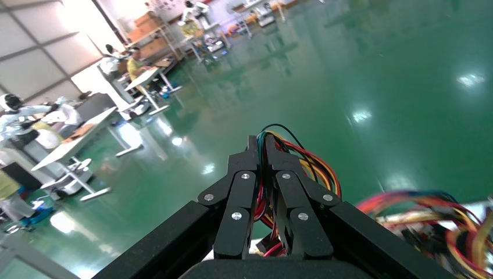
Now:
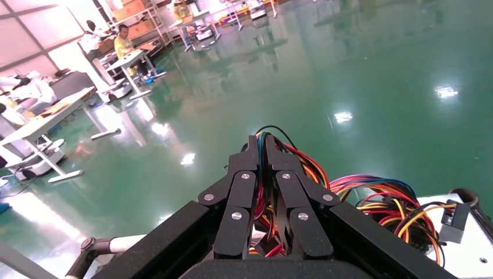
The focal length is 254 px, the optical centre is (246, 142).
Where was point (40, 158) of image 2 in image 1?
[72, 178]
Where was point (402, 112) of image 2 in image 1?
[424, 107]
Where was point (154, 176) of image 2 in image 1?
[178, 189]
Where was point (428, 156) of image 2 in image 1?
[457, 151]
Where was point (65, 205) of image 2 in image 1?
[96, 222]
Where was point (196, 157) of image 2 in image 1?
[216, 167]
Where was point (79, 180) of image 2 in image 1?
[108, 197]
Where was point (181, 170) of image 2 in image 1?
[202, 180]
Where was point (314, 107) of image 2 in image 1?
[331, 109]
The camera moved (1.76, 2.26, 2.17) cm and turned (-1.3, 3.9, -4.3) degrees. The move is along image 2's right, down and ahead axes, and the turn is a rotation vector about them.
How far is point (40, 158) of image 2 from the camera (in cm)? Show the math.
In image 1: (72, 178)
Lens distortion: small
Corrected for the turn = (72, 178) rotated by (1.3, -3.9, 4.3) degrees = (44, 159)
Disparity in x = 44 - 40 = 4 px, too small to triangulate
Depth ≈ 345.2 cm
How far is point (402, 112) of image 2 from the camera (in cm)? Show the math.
In image 1: (424, 107)
Lens distortion: small
Corrected for the turn = (424, 107) rotated by (1.3, -3.9, 4.3) degrees = (402, 115)
Disparity in y = 115 - 112 = 3 px, too small to triangulate
Depth ≈ 195.0 cm
